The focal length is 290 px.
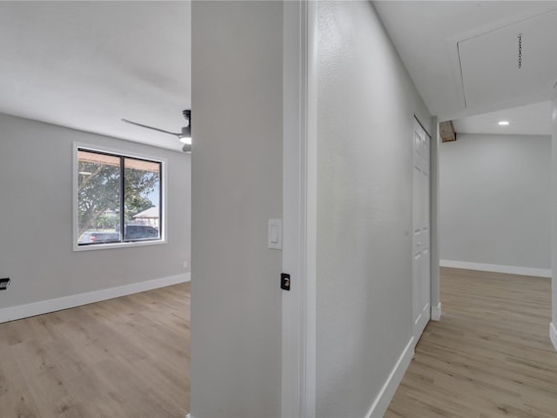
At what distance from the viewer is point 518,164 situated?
5751 millimetres

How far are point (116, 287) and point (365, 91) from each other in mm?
4400

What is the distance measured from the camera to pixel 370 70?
164 cm

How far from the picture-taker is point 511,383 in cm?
217

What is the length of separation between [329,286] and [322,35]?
1.01m

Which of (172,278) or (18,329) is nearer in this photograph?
(18,329)

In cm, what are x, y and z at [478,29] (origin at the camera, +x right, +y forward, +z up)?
(124, 182, 111)

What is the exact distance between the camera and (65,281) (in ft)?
12.8

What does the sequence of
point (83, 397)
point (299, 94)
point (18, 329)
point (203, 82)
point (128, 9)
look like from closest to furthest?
point (299, 94) < point (203, 82) < point (128, 9) < point (83, 397) < point (18, 329)

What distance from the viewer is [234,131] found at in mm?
1320

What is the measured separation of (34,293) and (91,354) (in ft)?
5.48

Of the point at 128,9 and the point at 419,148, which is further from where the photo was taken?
the point at 419,148

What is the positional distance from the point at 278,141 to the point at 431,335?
285 cm

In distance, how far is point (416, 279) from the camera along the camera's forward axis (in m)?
2.66

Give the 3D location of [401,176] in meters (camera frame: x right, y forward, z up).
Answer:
(0.93, 2.22, 0.25)

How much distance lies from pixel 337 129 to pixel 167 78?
6.45ft

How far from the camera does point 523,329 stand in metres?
3.13

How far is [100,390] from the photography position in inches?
84.4

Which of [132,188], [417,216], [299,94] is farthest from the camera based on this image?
[132,188]

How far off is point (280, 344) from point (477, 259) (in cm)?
651

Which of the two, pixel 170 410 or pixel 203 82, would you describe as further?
pixel 170 410

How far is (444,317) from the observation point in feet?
11.4

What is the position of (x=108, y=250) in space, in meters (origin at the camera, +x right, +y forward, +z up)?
(-2.50, 4.33, -0.61)
